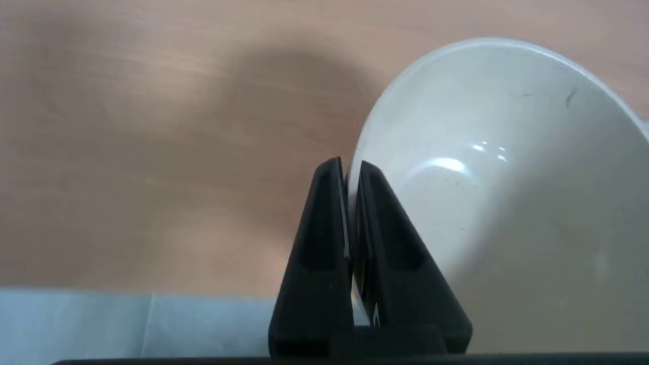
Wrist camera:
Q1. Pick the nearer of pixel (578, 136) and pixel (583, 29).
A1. Pixel (578, 136), by the look of it.

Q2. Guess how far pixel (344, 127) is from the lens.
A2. It's roughly 0.203 metres from the lens.

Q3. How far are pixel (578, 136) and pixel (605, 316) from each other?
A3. ~0.078 metres

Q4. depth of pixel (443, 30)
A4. The depth is 0.258 metres.

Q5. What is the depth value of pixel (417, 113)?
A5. Maybe 0.149 metres.

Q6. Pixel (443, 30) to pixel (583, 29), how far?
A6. It comes to 0.177 metres.

